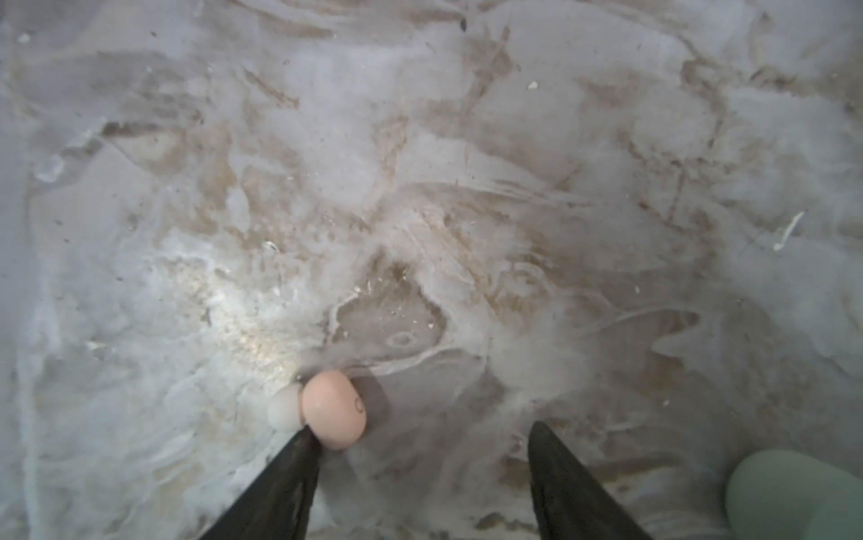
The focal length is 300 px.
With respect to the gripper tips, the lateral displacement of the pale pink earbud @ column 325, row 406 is 0.03 meters to the left.
